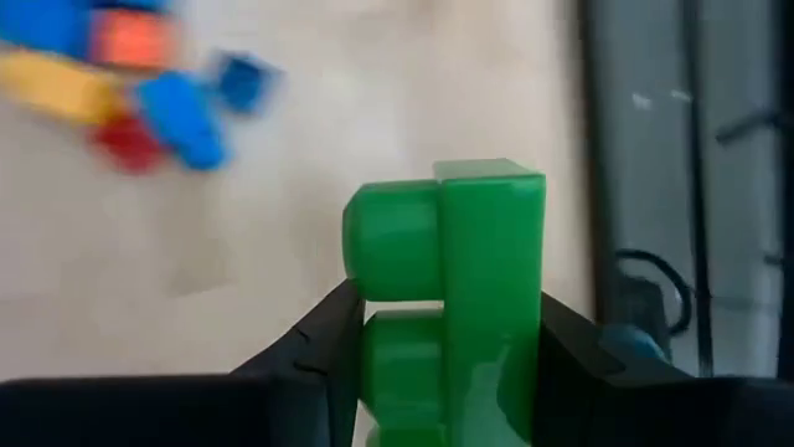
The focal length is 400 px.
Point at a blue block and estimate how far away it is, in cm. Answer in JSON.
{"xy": [175, 111], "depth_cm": 25.2}
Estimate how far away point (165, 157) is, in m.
0.278
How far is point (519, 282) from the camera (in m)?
0.076
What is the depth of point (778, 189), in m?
0.403
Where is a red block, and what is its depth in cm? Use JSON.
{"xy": [137, 150], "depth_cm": 25.9}
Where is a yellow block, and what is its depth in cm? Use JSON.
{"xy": [53, 82], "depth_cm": 23.6}
